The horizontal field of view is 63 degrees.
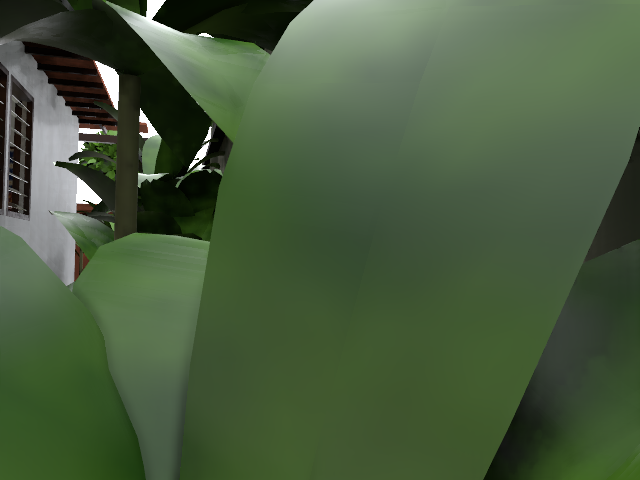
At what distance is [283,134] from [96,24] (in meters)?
0.880

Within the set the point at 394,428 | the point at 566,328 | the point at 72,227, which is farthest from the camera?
the point at 72,227

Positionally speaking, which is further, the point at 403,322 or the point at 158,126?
the point at 158,126

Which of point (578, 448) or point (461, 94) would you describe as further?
point (461, 94)

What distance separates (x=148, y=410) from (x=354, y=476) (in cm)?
12.6

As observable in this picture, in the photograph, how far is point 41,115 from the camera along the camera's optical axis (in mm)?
5398

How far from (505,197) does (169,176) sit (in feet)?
11.774

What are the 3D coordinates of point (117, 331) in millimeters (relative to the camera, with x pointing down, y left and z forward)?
(57, 127, 327)

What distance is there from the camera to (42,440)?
0.236m

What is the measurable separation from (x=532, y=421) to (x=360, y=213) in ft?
0.455

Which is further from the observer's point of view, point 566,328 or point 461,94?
point 461,94

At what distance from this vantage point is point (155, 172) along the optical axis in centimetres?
373.1

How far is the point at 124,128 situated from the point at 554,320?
116.4 cm

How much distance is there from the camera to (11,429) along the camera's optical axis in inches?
9.02

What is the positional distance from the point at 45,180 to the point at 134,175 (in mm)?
5116

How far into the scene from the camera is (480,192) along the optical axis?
0.878ft

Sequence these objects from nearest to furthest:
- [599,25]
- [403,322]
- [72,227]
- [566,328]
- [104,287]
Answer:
1. [403,322]
2. [566,328]
3. [599,25]
4. [104,287]
5. [72,227]

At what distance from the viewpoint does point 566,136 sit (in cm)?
26.1

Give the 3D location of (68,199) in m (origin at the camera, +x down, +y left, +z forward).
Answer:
(-0.530, 3.290, 6.844)

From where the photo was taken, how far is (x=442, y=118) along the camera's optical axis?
31.8cm

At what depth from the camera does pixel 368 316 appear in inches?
10.34

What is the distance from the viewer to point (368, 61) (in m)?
0.391

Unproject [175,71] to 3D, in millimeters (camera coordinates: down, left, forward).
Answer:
(-245, 210, 760)
